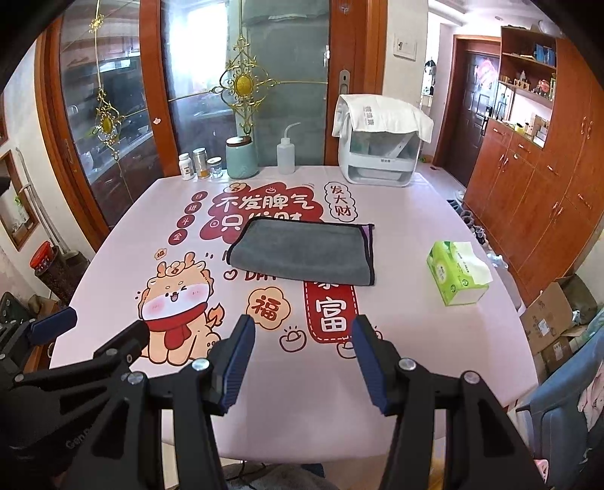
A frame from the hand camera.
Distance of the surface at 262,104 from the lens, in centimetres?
roughly 70 centimetres
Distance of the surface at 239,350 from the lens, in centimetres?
roughly 10 centimetres
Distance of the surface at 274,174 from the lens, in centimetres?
roughly 79 centimetres
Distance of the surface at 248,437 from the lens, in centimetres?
roughly 25 centimetres
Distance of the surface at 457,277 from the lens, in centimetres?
roughly 38 centimetres
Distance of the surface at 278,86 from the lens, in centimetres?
roughly 65 centimetres
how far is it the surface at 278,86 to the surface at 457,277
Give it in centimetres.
roughly 80 centimetres
